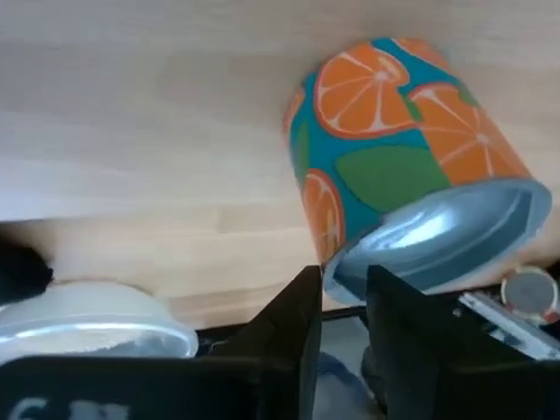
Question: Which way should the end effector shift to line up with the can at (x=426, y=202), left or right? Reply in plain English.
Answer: Right for the can at (x=426, y=202).

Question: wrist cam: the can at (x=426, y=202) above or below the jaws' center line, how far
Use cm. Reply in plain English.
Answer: Offset is 2.9 centimetres up.

